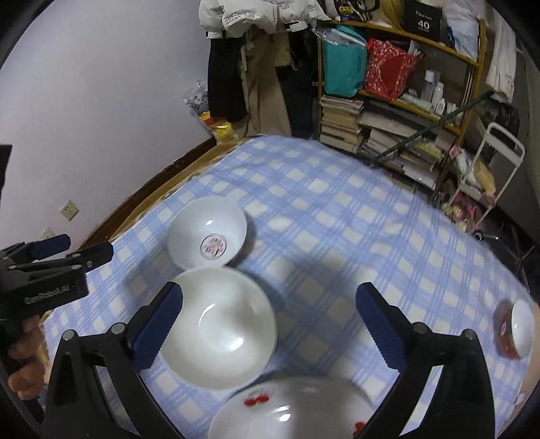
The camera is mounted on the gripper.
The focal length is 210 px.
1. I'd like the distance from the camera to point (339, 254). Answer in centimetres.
From the lens, point (339, 254) is about 28.1 cm away.
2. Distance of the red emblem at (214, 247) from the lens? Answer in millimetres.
The range from the camera to the red emblem at (214, 247) is 301 mm.
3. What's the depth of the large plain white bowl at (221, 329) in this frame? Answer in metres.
Relative to the camera, the large plain white bowl at (221, 329) sits at a depth of 0.233 m.
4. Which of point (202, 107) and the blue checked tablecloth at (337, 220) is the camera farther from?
Depth comparison of point (202, 107) and the blue checked tablecloth at (337, 220): the farther is point (202, 107).
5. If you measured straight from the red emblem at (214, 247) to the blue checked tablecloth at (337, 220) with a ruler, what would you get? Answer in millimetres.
Between the red emblem at (214, 247) and the blue checked tablecloth at (337, 220), the distance is 195 mm.
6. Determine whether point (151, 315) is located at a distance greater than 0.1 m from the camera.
No
